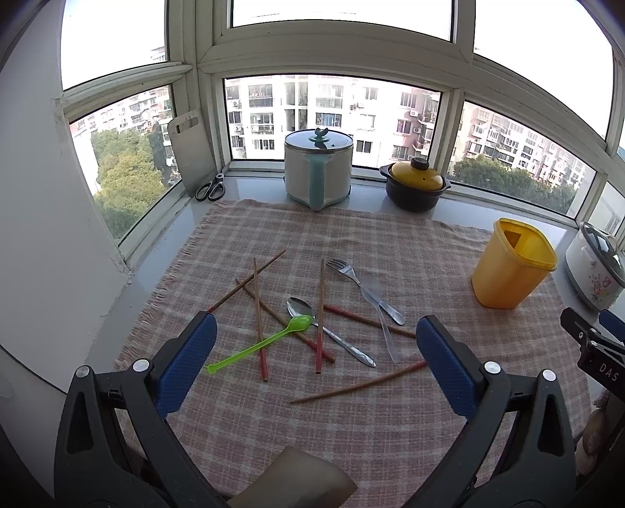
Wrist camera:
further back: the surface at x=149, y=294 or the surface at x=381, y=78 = The surface at x=381, y=78
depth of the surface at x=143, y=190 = 19.4 inches
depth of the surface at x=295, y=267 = 17.2 inches
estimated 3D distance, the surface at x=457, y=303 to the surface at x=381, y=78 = 22.5 inches
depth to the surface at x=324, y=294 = 15.6 inches
